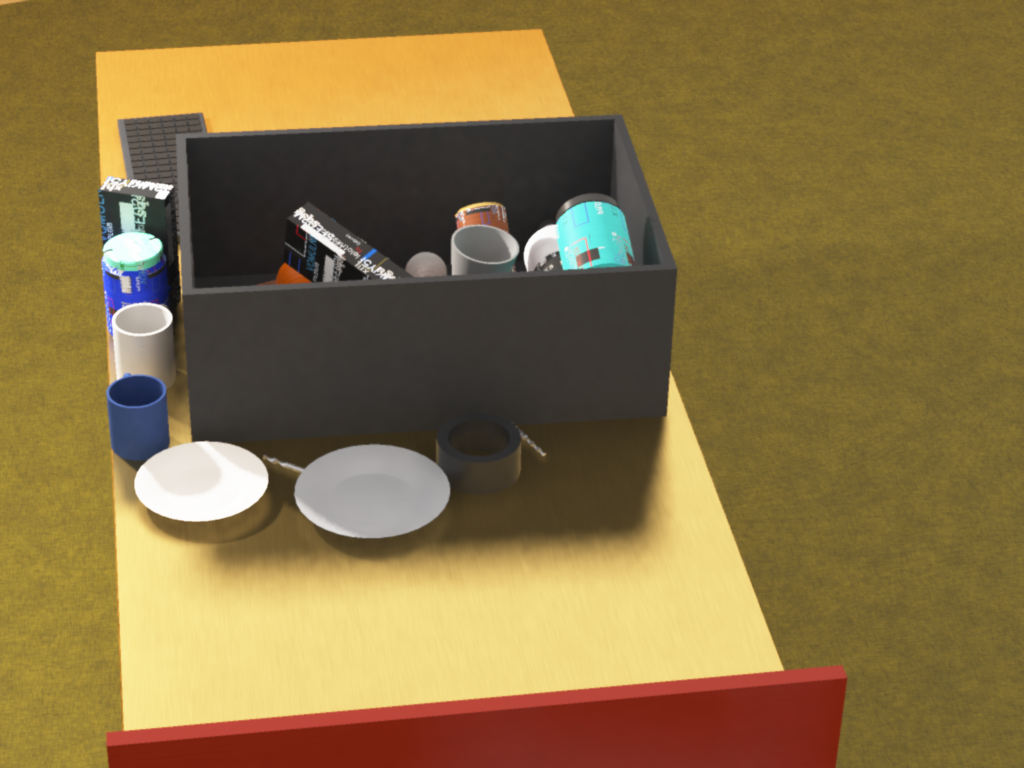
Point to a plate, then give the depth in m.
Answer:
(372,491), 2.921 m

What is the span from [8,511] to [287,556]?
1.622m

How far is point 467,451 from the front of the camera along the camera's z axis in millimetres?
2998

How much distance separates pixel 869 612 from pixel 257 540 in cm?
159.0

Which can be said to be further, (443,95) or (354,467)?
(443,95)

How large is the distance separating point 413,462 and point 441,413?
96 mm

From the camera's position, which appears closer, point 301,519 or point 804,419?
point 301,519

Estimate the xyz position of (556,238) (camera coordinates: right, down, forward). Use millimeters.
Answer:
(59, -193, 3201)

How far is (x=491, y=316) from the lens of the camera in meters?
2.950

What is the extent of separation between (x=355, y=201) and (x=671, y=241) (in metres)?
1.932

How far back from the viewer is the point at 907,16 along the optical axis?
6059mm

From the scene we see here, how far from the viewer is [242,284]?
3.303 metres

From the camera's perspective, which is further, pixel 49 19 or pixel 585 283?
pixel 49 19

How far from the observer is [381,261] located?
3008mm

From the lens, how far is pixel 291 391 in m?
2.974

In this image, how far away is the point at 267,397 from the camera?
2.974m

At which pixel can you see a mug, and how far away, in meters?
[145, 342], 3.042 meters

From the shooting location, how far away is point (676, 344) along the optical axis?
480.4cm

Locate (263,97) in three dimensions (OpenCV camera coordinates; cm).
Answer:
(-38.7, -44.6, 376.0)
